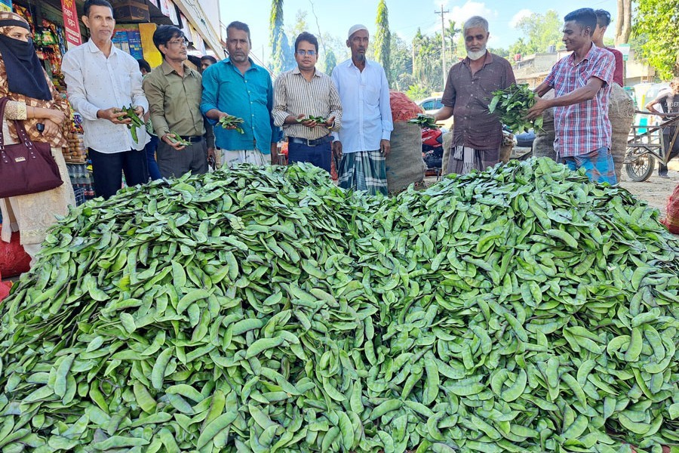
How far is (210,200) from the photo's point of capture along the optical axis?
1777mm

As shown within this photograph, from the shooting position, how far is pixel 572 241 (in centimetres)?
160

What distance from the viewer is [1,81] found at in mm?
2391

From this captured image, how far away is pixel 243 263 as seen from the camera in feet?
5.15

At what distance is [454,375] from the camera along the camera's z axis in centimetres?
148

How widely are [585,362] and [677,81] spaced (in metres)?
8.77

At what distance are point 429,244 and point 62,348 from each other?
1.43 meters

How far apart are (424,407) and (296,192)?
1131mm

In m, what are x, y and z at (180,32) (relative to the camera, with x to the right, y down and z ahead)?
(-1.28, -1.57, 3.36)

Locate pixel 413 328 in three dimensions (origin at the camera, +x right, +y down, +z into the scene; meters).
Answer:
(0.28, 0.39, 1.59)

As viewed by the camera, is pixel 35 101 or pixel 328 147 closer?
pixel 35 101

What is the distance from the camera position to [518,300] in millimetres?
1577

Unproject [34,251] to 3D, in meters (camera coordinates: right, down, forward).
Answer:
(-2.05, 0.16, 2.79)

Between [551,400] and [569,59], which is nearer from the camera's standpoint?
[551,400]

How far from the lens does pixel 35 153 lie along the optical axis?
2.47 metres

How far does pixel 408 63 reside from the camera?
205 ft

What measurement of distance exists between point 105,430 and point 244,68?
2.98 m

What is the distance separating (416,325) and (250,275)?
26.1 inches

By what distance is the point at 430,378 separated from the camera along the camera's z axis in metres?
1.49

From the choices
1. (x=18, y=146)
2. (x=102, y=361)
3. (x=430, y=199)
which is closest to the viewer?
(x=102, y=361)

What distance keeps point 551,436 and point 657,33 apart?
1248cm

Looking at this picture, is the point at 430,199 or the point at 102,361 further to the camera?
the point at 430,199

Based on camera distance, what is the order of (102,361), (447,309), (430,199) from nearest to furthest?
(102,361), (447,309), (430,199)
